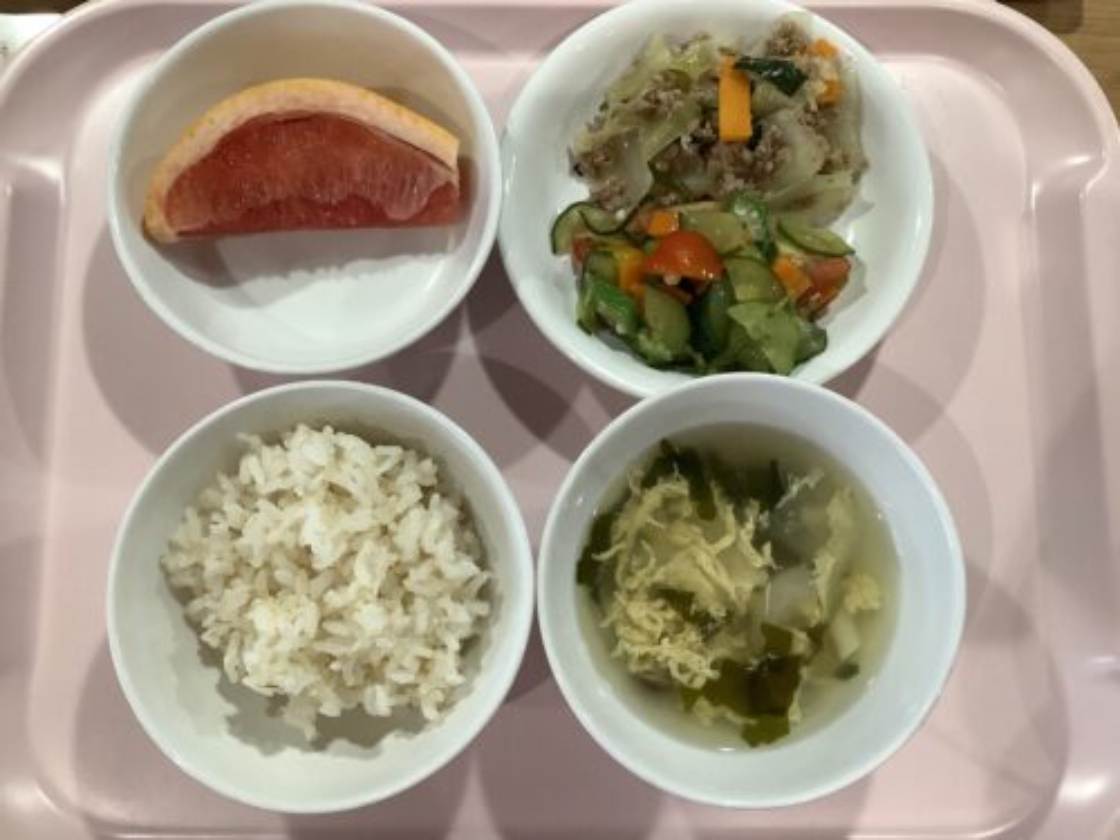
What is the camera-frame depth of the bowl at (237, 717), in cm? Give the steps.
Edge pixels: (320, 381), (320, 813)
Real size across the view ≈ 13.6 cm
Size in pixels = 813 - 381 = 432 px
Focal length ≈ 1000 px
Distance = focal length · real size / size in pixels = 1000 · 13.6 / 432 = 31.5 cm
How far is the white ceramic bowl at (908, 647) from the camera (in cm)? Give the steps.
Edge pixels: (751, 373), (751, 808)
Real size across the view ≈ 13.8 cm
Size in pixels = 808 - 373 = 435 px
Distance = focal length · real size / size in pixels = 1000 · 13.8 / 435 = 31.7 cm
